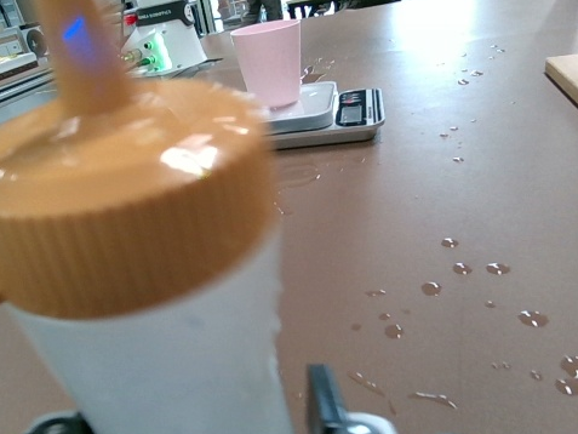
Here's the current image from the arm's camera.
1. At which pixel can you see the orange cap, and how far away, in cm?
(112, 196), 6.9 centimeters
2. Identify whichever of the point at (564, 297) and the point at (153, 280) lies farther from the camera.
the point at (564, 297)
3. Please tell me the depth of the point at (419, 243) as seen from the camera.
31.9 centimeters
